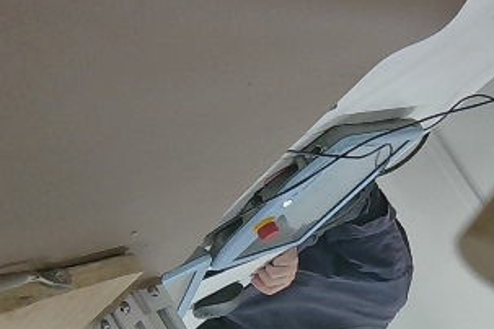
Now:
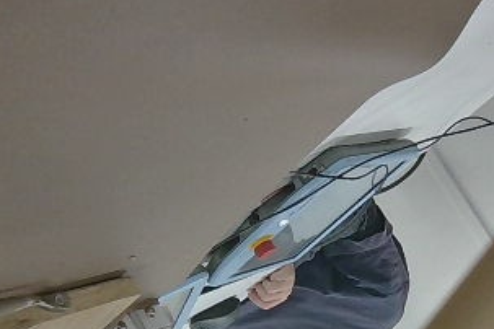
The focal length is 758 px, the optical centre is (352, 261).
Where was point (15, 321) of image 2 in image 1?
[14, 298]
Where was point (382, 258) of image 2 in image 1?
[385, 242]
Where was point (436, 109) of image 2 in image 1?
[439, 87]
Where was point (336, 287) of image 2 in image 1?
[339, 271]
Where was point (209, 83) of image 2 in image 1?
[211, 42]
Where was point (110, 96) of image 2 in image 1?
[107, 53]
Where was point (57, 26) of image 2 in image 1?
out of view
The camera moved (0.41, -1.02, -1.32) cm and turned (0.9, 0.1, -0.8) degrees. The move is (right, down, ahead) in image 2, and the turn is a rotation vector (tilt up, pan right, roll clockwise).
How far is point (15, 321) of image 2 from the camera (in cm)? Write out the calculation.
In image 1: (14, 298)
Lens distortion: small
With the camera's turn undone = (14, 298) rotated by (-0.9, -0.1, 0.8) degrees = (12, 305)
Disparity in y = 305 - 321 = -16 px
Pixels from centre = 305 - 261 = 44 px
Depth = (focal length * move down - pixels from centre * move ahead) / disparity = (758 * (-1.02) - 44 * (-1.32)) / (-16) = (-773.16 - (-58.08)) / (-16) = -715.08 / (-16) = 44.7 cm
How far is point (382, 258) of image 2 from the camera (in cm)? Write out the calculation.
In image 1: (385, 242)
Lens distortion: small
With the camera's turn undone = (385, 242) rotated by (-0.9, -0.1, 0.8) degrees = (384, 254)
Disparity in y = 254 - 258 = -4 px, too small to triangulate
Estimated depth ≈ 168.3 cm
